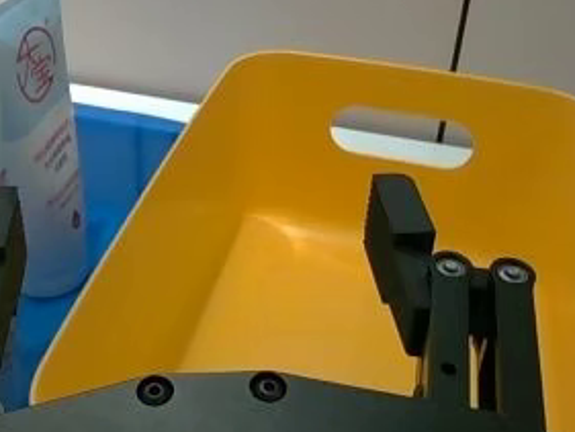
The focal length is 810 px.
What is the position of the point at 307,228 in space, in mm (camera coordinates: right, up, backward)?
(11, -7, -517)

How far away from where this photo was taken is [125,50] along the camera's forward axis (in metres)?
0.64

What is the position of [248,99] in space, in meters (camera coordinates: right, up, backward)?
(-0.023, 0.069, -0.472)

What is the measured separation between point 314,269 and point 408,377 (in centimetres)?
8.7

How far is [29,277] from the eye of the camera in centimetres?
42.9

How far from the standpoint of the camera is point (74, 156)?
42.0 cm

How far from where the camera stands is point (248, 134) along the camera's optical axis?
1.594 ft

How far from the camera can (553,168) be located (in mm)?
450

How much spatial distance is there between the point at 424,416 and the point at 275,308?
0.34m

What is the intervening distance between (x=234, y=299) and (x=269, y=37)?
0.770ft

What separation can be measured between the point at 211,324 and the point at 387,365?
0.10m

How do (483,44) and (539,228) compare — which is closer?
(539,228)

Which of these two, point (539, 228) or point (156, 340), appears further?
point (539, 228)

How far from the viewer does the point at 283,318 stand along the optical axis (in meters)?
0.46

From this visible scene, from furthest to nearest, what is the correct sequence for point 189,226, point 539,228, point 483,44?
point 483,44
point 539,228
point 189,226

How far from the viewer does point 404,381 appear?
43.6 centimetres

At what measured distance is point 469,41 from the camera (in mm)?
589

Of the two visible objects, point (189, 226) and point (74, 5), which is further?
point (74, 5)

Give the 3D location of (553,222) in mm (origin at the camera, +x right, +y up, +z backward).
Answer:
(139, -2, -457)

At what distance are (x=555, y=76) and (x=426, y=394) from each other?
49.3 centimetres

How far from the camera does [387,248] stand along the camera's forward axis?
0.18 m

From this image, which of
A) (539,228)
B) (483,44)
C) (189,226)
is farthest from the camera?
(483,44)

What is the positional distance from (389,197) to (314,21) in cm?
44.2
